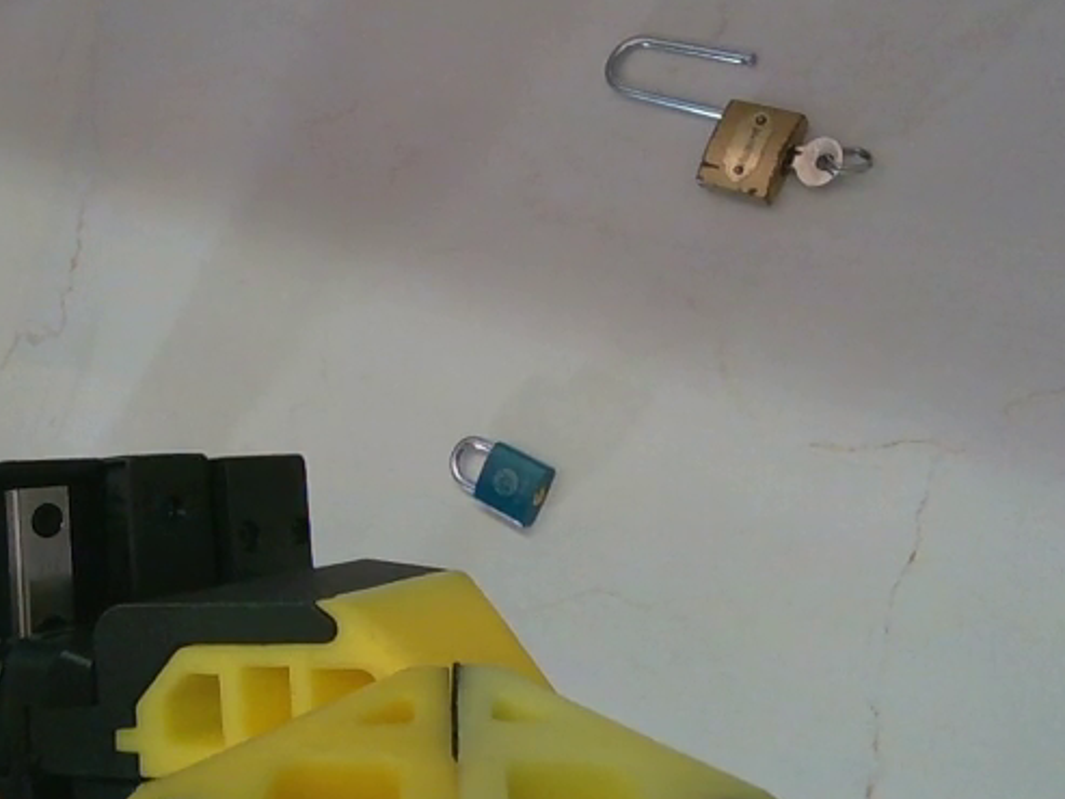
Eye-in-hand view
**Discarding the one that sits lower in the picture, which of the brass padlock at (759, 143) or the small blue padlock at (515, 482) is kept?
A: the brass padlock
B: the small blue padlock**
A

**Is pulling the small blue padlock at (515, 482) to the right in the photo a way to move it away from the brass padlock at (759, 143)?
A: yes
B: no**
B

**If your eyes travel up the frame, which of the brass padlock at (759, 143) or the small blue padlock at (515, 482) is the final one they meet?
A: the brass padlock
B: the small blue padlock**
A

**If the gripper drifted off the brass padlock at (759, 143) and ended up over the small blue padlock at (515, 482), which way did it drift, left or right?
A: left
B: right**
A

